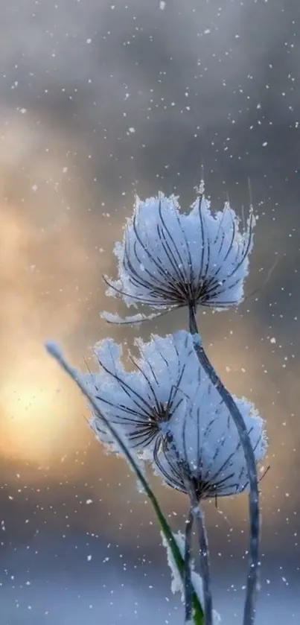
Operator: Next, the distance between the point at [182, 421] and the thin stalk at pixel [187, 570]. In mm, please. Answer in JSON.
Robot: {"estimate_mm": 55}
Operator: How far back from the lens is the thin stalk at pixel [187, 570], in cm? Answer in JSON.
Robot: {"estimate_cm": 34.0}
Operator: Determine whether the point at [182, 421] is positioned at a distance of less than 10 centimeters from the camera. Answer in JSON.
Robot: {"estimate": false}
